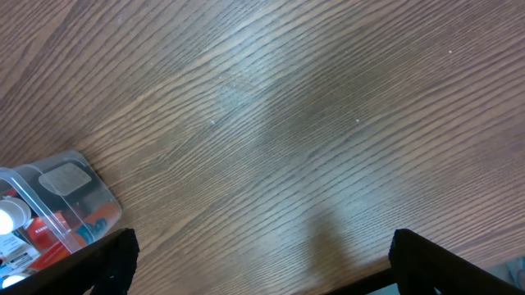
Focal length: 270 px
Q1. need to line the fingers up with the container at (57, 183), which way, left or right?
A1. left

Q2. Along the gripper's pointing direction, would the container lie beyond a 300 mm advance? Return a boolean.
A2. false

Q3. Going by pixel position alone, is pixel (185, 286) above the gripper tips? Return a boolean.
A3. false

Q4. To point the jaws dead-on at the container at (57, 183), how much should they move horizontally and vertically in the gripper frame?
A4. 228 mm left / 90 mm down

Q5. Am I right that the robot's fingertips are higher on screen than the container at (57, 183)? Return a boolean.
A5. false

